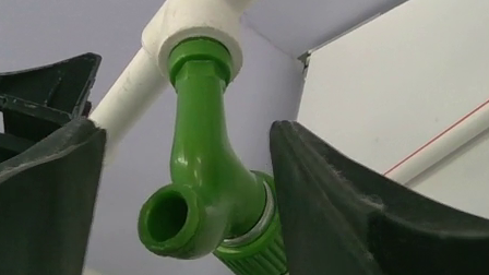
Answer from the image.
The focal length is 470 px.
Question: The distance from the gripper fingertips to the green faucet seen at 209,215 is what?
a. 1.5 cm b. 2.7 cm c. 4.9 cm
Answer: b

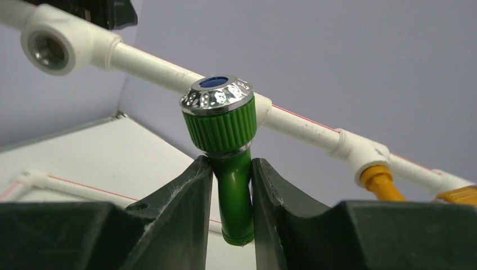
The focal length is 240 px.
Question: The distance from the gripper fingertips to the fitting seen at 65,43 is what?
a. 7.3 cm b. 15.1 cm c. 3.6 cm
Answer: b

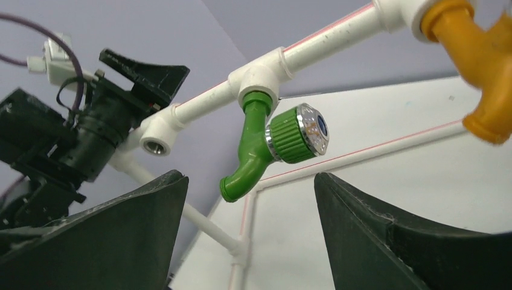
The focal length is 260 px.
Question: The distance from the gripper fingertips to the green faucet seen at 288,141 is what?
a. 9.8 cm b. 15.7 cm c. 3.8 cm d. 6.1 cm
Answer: c

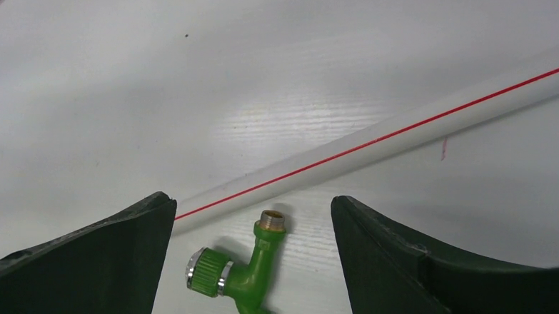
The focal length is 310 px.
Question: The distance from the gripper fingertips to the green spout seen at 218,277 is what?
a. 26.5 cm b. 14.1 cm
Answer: b

